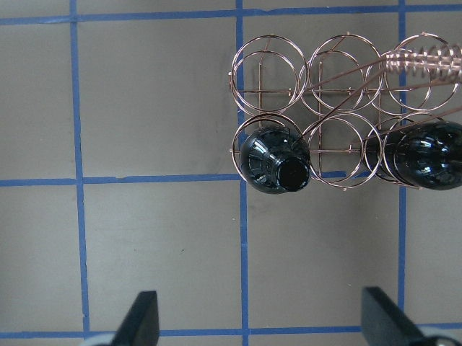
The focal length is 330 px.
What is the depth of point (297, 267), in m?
0.50
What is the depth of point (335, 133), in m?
0.49
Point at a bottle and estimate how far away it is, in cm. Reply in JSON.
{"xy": [284, 161], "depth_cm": 24.2}
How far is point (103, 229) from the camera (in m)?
0.50
